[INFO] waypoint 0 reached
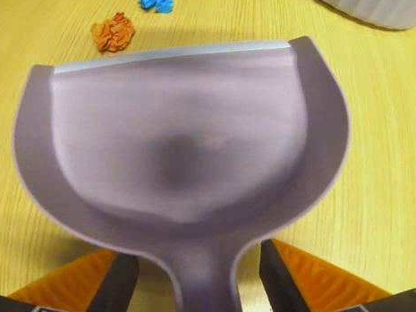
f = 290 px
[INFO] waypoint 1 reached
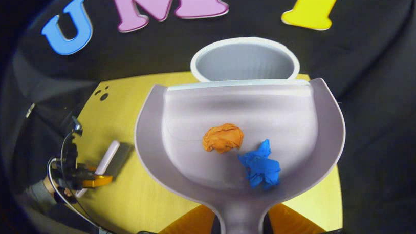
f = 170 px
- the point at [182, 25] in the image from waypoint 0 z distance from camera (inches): 8.8
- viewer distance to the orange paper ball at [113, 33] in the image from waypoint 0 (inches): 7.9
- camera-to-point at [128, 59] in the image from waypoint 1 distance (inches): 25.0
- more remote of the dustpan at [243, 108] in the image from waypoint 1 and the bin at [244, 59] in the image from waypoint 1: bin
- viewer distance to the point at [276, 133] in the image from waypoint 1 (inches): 6.6
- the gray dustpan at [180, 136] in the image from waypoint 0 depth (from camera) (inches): 7.0
